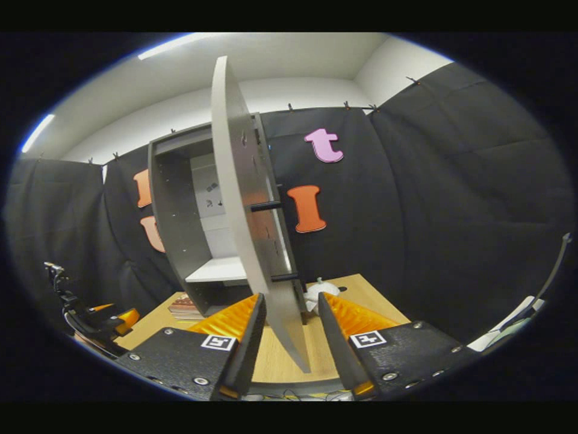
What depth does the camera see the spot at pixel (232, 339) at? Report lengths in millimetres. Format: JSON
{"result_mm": 65}
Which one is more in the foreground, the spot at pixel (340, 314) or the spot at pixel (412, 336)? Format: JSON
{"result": "spot at pixel (412, 336)"}
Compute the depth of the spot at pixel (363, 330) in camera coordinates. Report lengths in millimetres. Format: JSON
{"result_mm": 75}
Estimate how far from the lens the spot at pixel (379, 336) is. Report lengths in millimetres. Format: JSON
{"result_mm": 61}
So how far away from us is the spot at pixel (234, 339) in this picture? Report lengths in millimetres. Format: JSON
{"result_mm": 66}
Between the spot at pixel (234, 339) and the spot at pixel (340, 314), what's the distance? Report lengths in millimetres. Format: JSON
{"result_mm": 71}
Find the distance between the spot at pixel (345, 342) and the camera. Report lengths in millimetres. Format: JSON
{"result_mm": 67}
